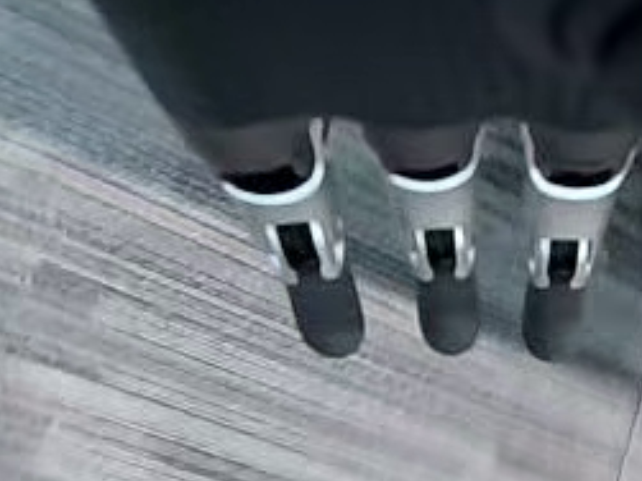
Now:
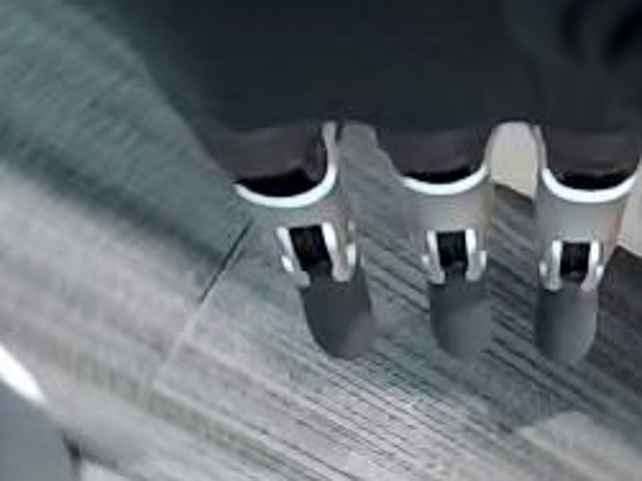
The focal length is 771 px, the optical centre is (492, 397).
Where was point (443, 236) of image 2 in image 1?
on the gripper
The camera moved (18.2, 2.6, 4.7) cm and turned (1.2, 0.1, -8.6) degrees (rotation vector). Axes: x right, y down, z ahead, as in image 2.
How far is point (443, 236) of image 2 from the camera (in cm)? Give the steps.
Match in image 1: it moves with the camera, so can't triangulate
Estimated depth ~ 16.6 cm
